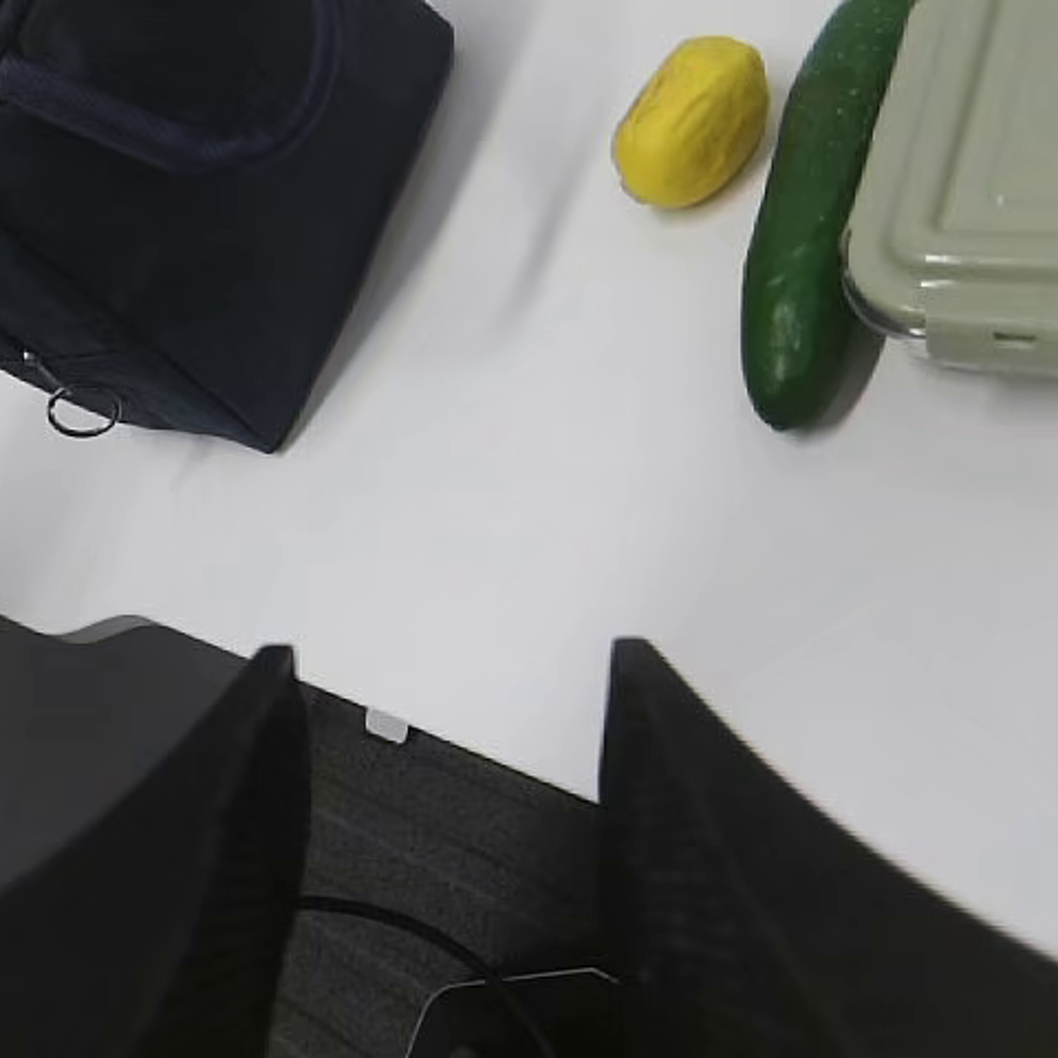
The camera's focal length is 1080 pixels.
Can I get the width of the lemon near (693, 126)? approx. 4.8 cm
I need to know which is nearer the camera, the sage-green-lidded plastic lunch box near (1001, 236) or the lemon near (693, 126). the sage-green-lidded plastic lunch box
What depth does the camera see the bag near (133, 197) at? approx. 39.5 cm
